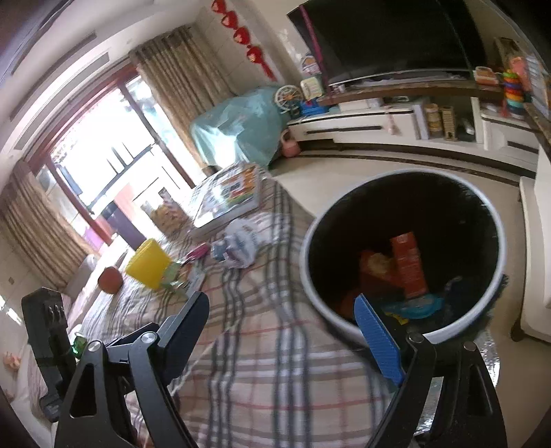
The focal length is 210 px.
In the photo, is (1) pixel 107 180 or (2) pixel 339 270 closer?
(2) pixel 339 270

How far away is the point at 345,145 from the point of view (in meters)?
1.456

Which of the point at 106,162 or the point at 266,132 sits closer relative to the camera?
the point at 266,132

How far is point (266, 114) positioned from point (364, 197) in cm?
178.5

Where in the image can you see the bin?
(496, 241)

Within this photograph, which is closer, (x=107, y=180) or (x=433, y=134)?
(x=433, y=134)

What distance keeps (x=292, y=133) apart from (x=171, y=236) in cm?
161.4

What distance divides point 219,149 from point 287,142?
27.86 inches

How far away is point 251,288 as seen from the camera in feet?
0.763

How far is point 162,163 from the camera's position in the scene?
334.3 centimetres

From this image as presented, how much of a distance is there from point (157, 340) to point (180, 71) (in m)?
2.941

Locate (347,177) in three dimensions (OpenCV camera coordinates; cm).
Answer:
(42.7, -37.6, 125.8)

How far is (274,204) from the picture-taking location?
367 mm

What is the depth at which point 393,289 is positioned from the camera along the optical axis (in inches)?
9.23

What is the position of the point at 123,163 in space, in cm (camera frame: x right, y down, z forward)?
(-285.8, -132.8, 291.0)

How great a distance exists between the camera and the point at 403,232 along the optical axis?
25.3 cm

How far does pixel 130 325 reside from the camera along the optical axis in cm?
31.8

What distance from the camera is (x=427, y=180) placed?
0.197 m
